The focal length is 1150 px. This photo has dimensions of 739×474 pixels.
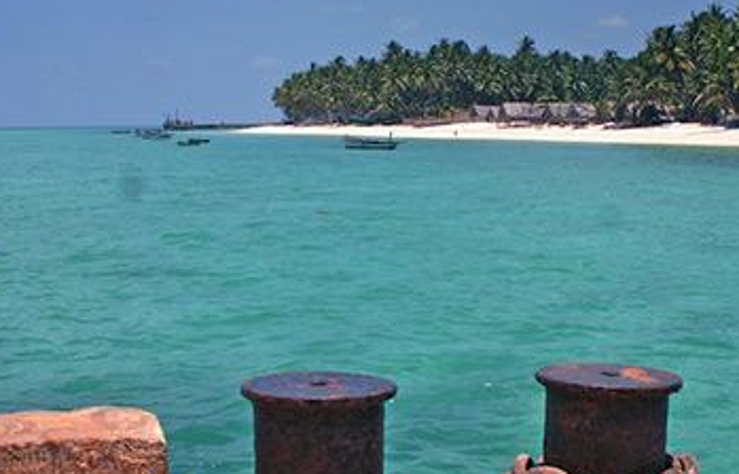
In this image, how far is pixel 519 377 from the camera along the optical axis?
15.7 metres

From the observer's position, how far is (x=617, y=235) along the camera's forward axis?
36184 mm

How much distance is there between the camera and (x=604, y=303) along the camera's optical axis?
22771 mm

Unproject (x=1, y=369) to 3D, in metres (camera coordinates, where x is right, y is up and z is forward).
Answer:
(-5.36, -1.92, 16.94)

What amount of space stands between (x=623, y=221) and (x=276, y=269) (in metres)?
17.0

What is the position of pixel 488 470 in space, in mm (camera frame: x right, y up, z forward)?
(1146, -2256, 11257)

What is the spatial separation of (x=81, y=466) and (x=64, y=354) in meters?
13.3

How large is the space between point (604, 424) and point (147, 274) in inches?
916

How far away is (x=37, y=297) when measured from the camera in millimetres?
24629

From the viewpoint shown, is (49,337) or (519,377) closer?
(519,377)

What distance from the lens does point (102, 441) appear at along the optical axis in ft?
17.5

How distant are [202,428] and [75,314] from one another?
9.98m

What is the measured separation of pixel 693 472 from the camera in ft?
20.2

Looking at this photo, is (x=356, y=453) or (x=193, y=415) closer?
(x=356, y=453)

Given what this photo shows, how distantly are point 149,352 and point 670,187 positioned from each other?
146 feet

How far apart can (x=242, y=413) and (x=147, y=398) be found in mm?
1643

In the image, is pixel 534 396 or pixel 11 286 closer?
pixel 534 396

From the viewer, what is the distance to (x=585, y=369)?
252 inches

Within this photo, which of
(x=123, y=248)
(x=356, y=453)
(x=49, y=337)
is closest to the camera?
(x=356, y=453)

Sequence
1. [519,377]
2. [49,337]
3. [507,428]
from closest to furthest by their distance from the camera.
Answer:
[507,428] → [519,377] → [49,337]

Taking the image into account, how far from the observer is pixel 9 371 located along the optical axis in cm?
1678

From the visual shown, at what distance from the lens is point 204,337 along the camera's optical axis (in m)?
19.4

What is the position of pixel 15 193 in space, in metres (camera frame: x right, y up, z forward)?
(-19.32, 2.38, 63.06)
